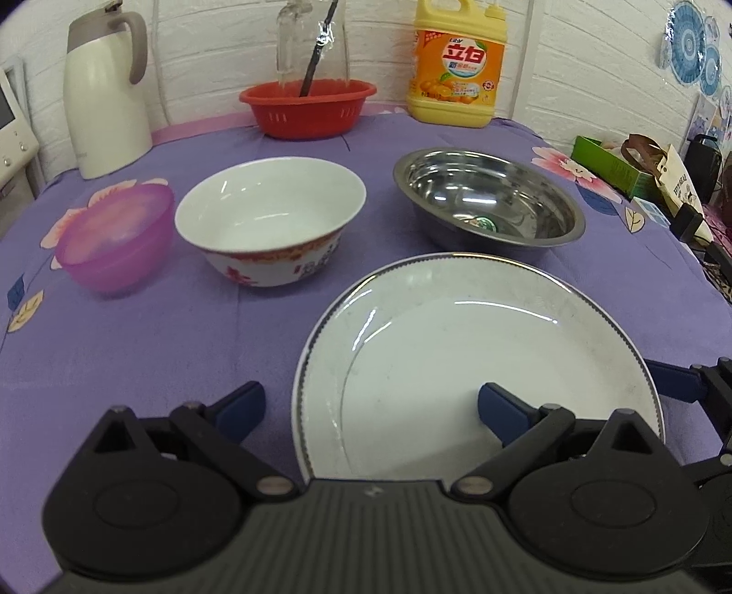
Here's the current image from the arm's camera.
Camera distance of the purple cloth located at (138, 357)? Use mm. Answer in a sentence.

The range from the camera to the purple cloth located at (138, 357) is 156 mm.

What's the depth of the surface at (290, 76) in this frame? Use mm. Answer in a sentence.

The estimated depth of the surface at (290, 76) from the camera is 351 mm.

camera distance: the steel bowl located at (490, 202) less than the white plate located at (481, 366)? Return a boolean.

False

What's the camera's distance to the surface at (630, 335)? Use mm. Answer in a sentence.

Looking through the camera, the surface at (630, 335) is about 192 mm away.

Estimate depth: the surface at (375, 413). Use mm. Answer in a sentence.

The surface at (375, 413) lies at roughly 144 mm from the camera.

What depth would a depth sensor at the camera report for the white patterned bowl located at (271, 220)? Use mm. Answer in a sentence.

The z-distance from the camera to the white patterned bowl located at (271, 220) is 223 mm.

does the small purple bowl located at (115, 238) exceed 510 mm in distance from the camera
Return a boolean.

False

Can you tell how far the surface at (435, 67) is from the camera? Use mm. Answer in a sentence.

From the viewpoint of this photo, the surface at (435, 67) is 407 mm away.

